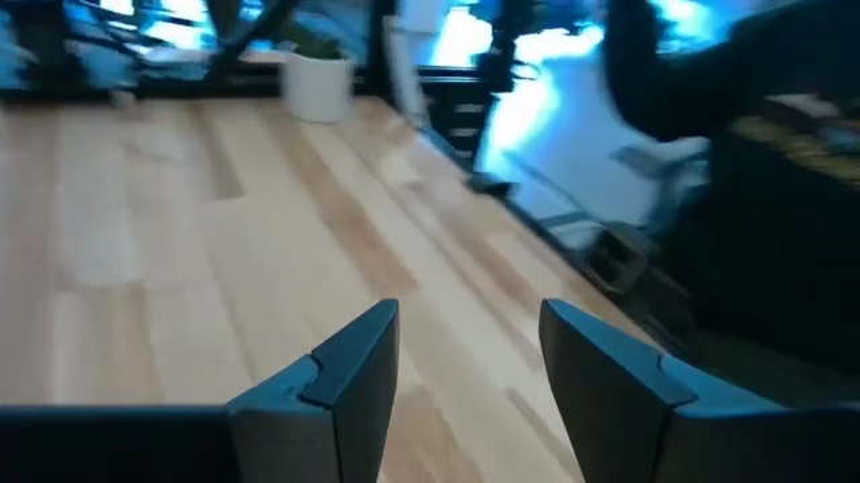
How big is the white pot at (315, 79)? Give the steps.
Actual size ≈ 8.2 cm
Edge pixels: (283, 84), (351, 92)
Size in pixels = √((351 − 283)² + (92 − 84)²) = 68 px
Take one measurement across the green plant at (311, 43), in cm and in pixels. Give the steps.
Actual size ≈ 8.2 cm
Edge pixels: (281, 31), (343, 56)
Size in pixels = √((343 − 281)² + (56 − 31)²) = 67 px
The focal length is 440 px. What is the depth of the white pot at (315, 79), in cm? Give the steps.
Depth = focal length × actual size ÷ size in pixels = 440 × 8.2 ÷ 68 = 53.1 cm
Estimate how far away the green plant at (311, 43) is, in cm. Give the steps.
Depth = focal length × actual size ÷ size in pixels = 440 × 8.2 ÷ 67 = 53.9 cm
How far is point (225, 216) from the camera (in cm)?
36.5
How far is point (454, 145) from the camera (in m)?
0.773
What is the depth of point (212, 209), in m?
0.370
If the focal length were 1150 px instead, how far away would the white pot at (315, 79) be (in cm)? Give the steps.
Depth = focal length × actual size ÷ size in pixels = 1150 × 8.2 ÷ 68 = 138.7 cm
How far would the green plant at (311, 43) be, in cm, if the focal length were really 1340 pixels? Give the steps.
Depth = focal length × actual size ÷ size in pixels = 1340 × 8.2 ÷ 67 = 164.0 cm
